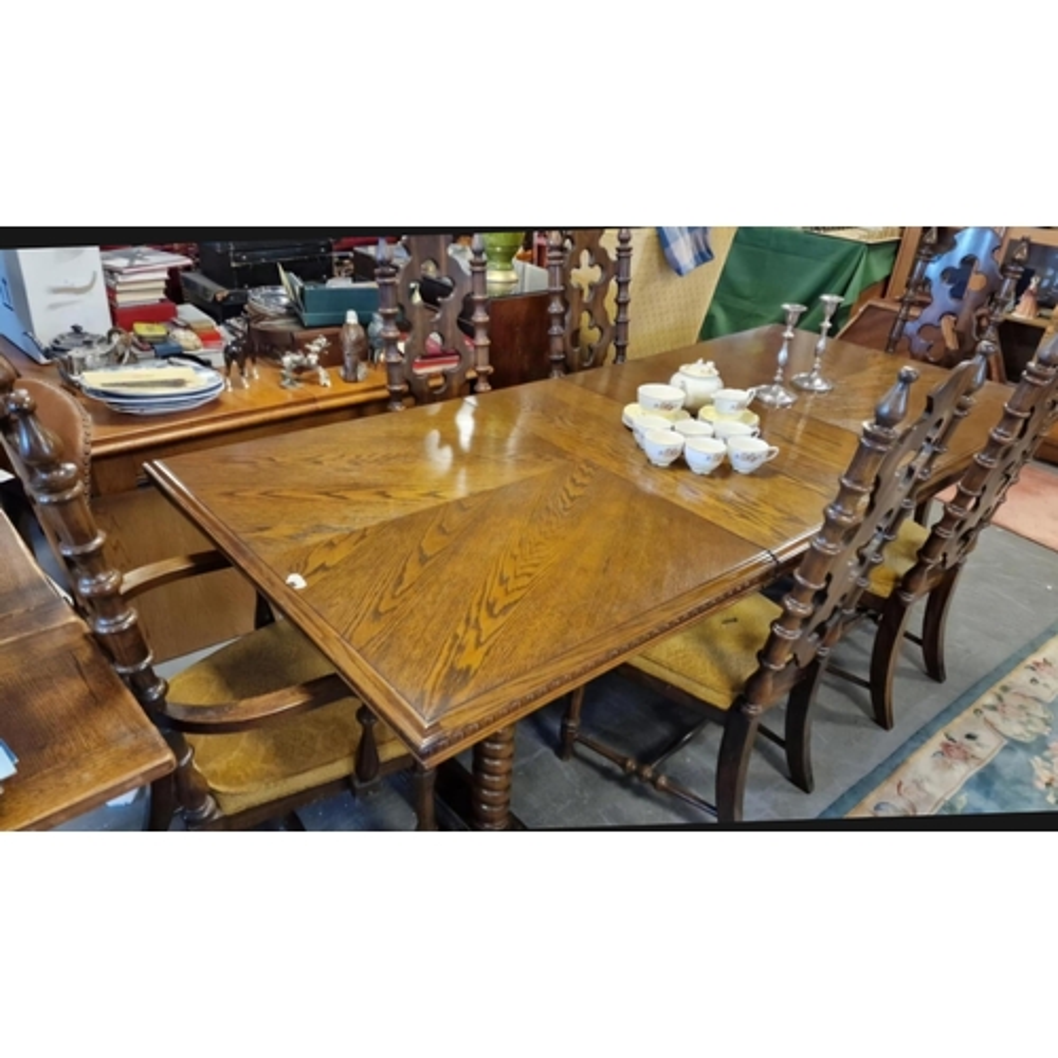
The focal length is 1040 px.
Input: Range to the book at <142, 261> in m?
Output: It's about 2.48 m away.
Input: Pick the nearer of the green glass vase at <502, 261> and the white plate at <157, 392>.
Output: Pretty sure it's the white plate.
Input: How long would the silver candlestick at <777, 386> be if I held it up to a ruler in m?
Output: 0.24 m, roughly.
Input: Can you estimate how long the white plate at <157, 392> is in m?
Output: I'd put the white plate at <157, 392> at 0.30 m.
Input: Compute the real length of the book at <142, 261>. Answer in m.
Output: Best guess, 0.22 m.
